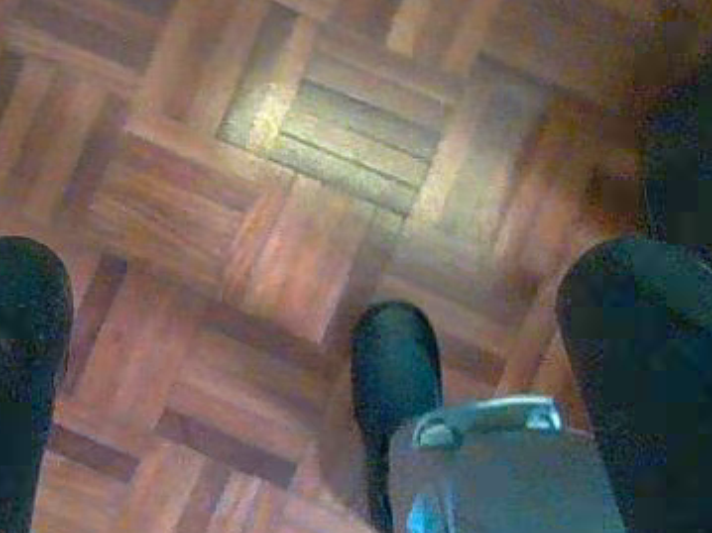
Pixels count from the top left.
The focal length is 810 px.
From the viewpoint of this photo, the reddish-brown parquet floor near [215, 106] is 66.9cm away.
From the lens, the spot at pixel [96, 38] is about 65.6cm away.
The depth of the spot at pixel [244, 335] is 68.0cm.
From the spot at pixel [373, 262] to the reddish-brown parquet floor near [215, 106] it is 18.7cm.
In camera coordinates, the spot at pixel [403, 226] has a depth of 68.9cm.
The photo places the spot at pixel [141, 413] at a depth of 67.5cm.
